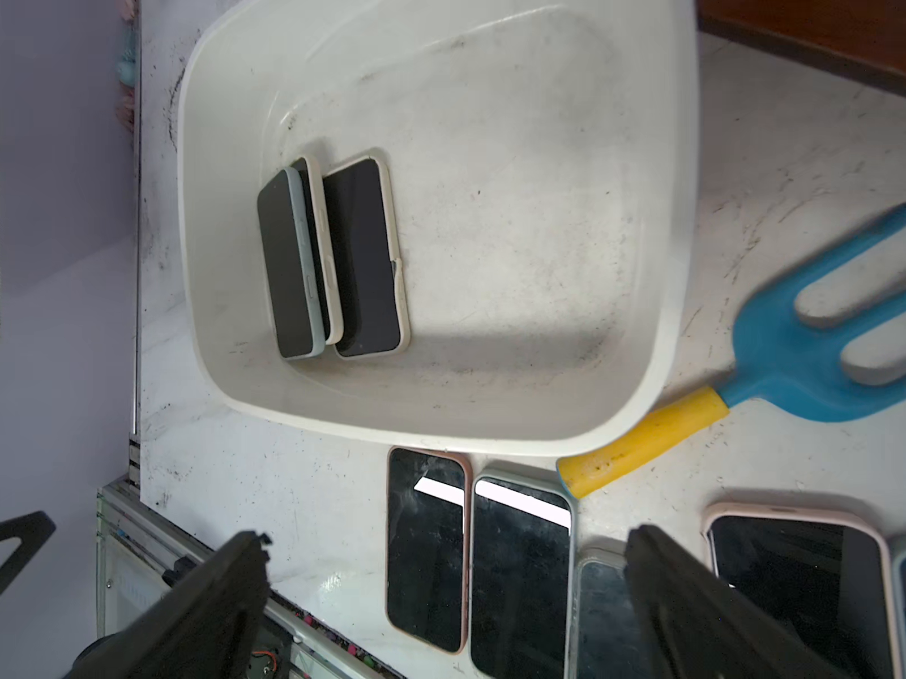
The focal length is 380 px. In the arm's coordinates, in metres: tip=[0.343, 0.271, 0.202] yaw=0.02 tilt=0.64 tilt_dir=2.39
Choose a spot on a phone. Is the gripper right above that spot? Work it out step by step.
Phone: at (285, 265)
Going straight down, the gripper lands at: (547, 438)
Error right in the image ≈ -0.238 m
Error up in the image ≈ 0.098 m
Image right, in the arm's axes = (cos(yaw), sin(yaw)) = (cos(0.02), sin(0.02)) = (1.000, 0.020)
Image up, in the arm's axes = (-sin(yaw), cos(yaw)) = (-0.020, 1.000)
Move = error right × image right + error up × image up = -0.238 × (1.000, 0.020) + 0.098 × (-0.020, 1.000) = (-0.240, 0.093) m
New position = tip + move = (0.343, 0.271) + (-0.240, 0.093) = (0.103, 0.364) m
Length of the move = √((-0.240)² + 0.093²) = 0.257 m
Lined up (within 0.02 m)? 0.257 ≥ 0.02, so no
